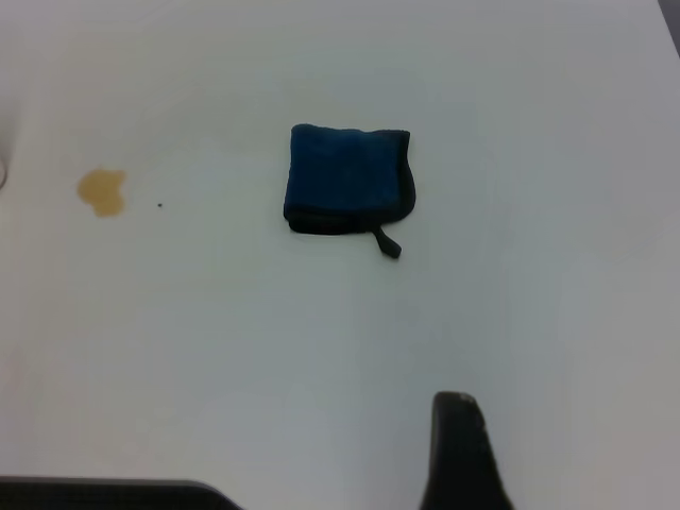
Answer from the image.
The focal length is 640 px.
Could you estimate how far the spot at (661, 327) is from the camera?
51.9 centimetres.
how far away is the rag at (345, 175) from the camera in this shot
58.6 centimetres.
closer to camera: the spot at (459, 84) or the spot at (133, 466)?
The spot at (133, 466).
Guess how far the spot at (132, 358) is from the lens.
50.9 centimetres.
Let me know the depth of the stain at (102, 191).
59.8 centimetres.
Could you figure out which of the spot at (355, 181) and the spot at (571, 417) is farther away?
The spot at (355, 181).
